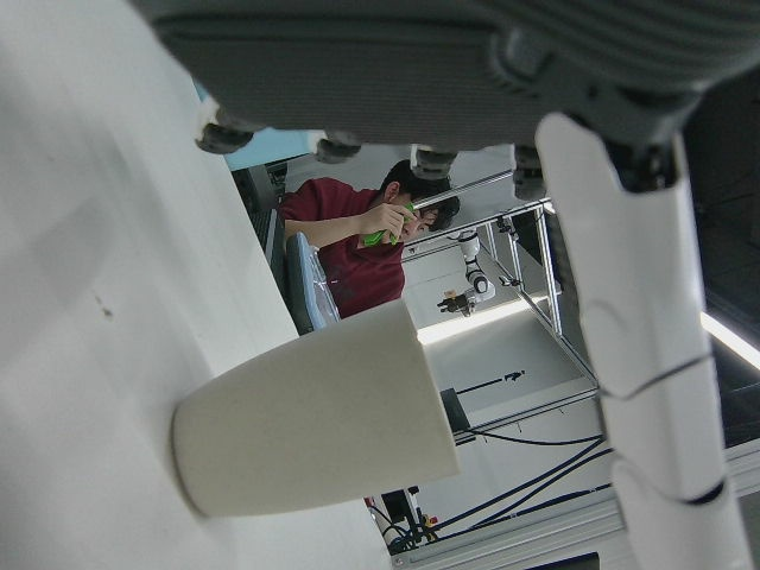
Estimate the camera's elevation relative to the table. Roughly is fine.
10 cm

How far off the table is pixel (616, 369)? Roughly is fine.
13 cm

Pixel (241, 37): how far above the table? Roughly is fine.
9 cm

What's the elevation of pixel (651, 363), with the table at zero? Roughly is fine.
14 cm

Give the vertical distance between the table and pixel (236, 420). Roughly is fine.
3 cm

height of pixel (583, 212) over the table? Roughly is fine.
13 cm

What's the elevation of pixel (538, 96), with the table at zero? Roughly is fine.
13 cm

